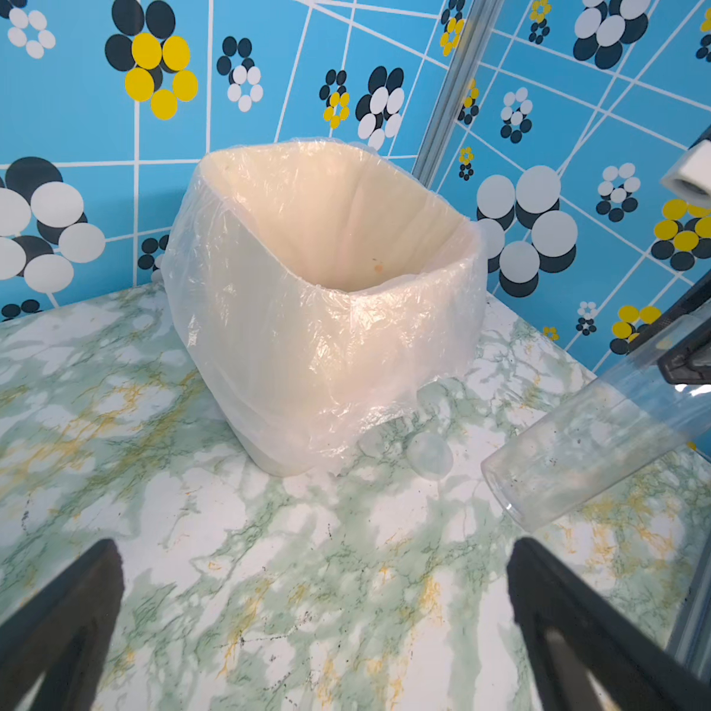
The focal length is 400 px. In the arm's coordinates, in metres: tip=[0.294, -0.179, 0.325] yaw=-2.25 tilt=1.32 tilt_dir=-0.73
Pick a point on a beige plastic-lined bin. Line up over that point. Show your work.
Beige plastic-lined bin: pixel (335, 344)
Where the gripper would land: below the picture
Error right in the picture ≈ 0.032 m
Error up in the picture ≈ 0.147 m
Picture right, in the arm's axes = (cos(yaw), sin(yaw)) = (cos(-2.25), sin(-2.25)) = (-0.628, -0.778)
Picture up, in the arm's axes = (-sin(yaw), cos(yaw)) = (0.778, -0.628)
Move = error right × picture right + error up × picture up = 0.032 × (-0.628, -0.778) + 0.147 × (0.778, -0.628) = (0.094, -0.117) m
Target = tip + move = (0.294, -0.179) + (0.094, -0.117) = (0.388, -0.296) m
Distance to move = √(0.094² + (-0.117)²) = 0.150 m
Lined up before the move (within 0.02 m)? 0.150 ≥ 0.02, so no
